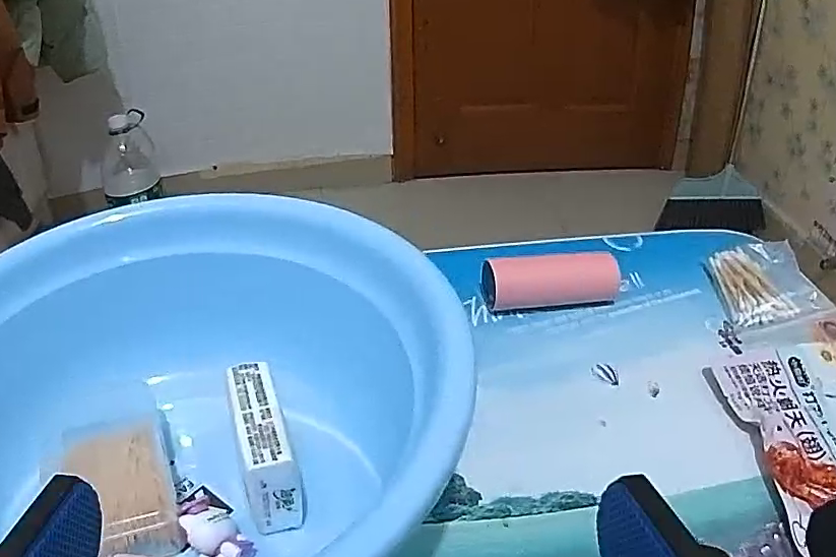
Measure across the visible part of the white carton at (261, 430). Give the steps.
Physical span ≈ 7.5 cm
Opposite edges: (248, 363), (282, 530)
Apparent span = √((282 − 248)² + (530 − 363)²) = 170 px
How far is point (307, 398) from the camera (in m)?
0.316
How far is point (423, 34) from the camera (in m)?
1.502
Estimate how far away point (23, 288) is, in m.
0.296
